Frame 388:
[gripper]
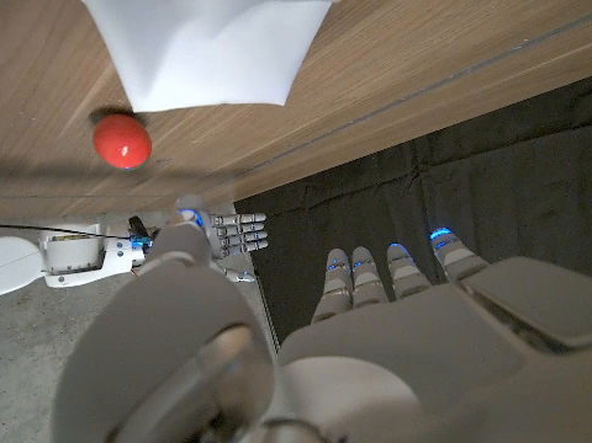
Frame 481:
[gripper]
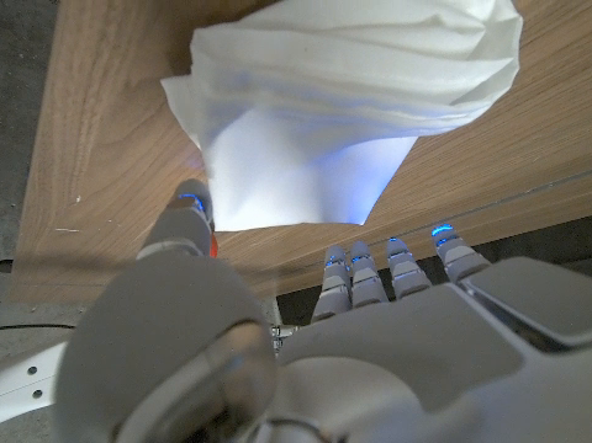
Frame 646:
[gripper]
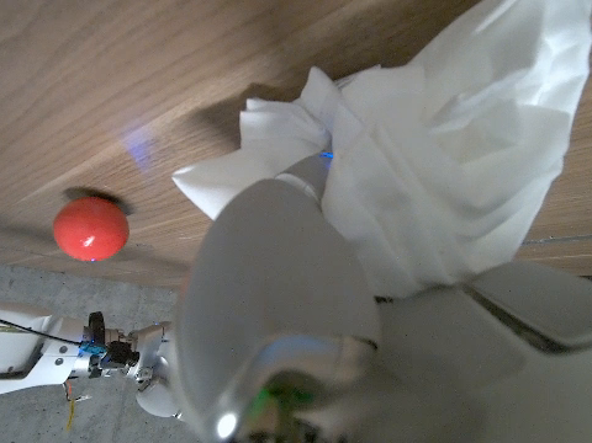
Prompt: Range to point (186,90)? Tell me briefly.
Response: Roughly 14.1 centimetres from the viewpoint.

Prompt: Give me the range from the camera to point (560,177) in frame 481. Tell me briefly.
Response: It's roughly 33.8 centimetres from the lens.

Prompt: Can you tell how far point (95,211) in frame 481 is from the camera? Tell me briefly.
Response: The depth is 27.5 centimetres.

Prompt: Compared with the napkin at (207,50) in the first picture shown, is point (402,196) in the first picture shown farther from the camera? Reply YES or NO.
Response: YES

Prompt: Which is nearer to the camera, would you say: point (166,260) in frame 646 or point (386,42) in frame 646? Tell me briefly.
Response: Looks like point (386,42) in frame 646.

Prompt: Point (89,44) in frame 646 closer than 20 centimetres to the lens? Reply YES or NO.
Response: YES

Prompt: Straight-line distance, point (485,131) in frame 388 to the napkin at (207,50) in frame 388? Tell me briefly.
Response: Just about 69.7 centimetres.

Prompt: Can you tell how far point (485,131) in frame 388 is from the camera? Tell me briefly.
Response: Its depth is about 65.5 centimetres.

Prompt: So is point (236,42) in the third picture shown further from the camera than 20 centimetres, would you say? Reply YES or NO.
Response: NO

